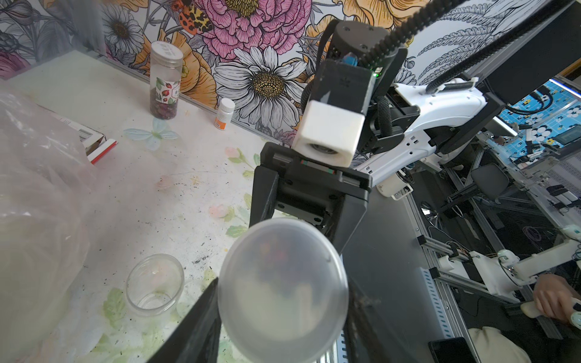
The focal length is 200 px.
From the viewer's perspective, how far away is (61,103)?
45.4cm

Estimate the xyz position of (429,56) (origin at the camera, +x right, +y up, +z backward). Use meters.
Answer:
(0.402, 0.309, -0.564)

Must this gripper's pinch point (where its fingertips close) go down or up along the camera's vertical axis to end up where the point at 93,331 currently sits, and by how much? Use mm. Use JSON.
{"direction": "down", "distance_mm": 154}

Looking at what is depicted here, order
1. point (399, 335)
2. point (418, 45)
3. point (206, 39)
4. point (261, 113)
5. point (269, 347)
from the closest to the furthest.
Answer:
point (269, 347) → point (399, 335) → point (418, 45) → point (206, 39) → point (261, 113)

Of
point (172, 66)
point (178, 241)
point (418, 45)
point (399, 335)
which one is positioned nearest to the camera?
point (178, 241)

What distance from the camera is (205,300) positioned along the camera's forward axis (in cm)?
7.9

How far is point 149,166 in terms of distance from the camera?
0.461m

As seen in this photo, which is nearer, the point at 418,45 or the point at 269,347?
the point at 269,347

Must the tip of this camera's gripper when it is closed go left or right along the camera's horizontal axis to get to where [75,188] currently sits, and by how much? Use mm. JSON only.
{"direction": "left", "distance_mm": 210}

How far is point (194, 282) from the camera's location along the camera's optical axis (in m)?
0.374

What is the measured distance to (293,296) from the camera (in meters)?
0.086

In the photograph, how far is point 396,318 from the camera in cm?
53.3

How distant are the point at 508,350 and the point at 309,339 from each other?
1042 millimetres

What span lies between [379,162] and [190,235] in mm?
430

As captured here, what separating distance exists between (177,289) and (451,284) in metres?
0.897

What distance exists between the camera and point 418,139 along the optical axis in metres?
0.422

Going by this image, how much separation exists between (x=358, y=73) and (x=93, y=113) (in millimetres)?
612

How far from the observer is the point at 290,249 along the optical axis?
89 mm

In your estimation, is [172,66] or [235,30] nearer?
[172,66]

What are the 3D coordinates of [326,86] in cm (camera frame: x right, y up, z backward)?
(2.3, 4.4, -10.8)

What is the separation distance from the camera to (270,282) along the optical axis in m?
0.087

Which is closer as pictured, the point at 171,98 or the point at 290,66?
the point at 171,98

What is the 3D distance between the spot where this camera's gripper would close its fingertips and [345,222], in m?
0.080

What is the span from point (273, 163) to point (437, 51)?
63.9 cm

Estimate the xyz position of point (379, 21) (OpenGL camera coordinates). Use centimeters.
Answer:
(24.4, 36.8, -52.0)

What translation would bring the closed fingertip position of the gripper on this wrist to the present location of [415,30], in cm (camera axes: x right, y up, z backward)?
(7.7, 13.0, -2.4)

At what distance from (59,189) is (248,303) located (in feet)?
0.622
